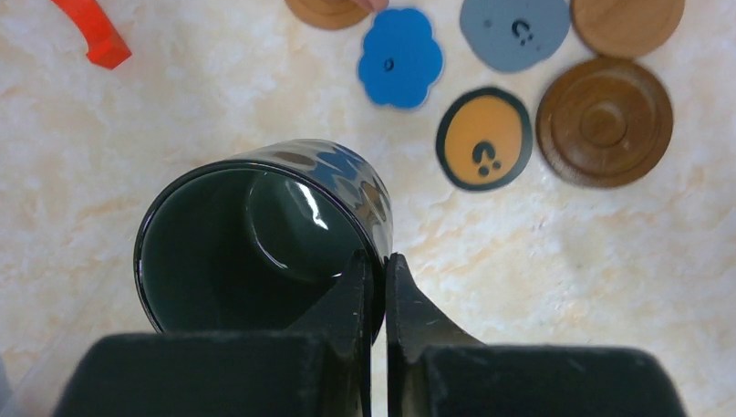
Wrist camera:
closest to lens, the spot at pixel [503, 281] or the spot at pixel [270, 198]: the spot at pixel [270, 198]
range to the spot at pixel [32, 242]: 15.0 in
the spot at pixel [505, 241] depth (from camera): 13.7 in
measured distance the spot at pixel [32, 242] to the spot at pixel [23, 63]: 6.5 in
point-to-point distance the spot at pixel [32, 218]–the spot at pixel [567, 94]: 19.7 in
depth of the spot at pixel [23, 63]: 14.5 in
